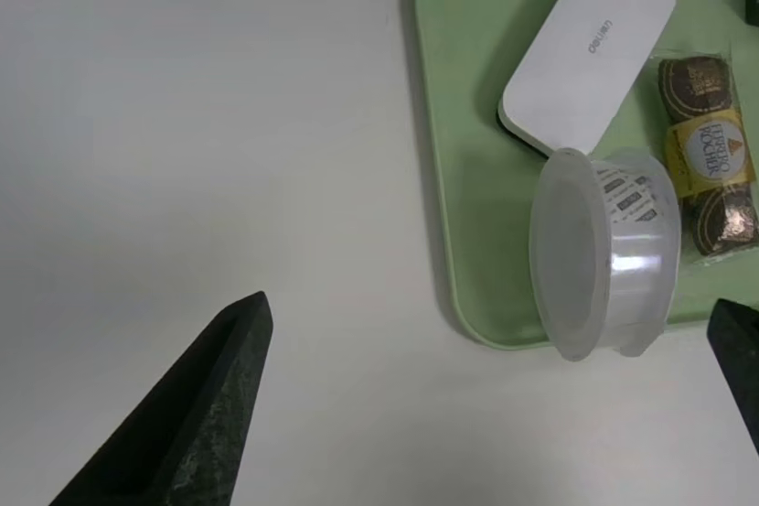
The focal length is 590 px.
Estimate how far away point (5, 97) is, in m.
0.306
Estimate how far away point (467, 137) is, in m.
0.347
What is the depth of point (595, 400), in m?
0.359
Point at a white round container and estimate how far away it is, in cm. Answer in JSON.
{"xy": [604, 216], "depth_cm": 25.9}
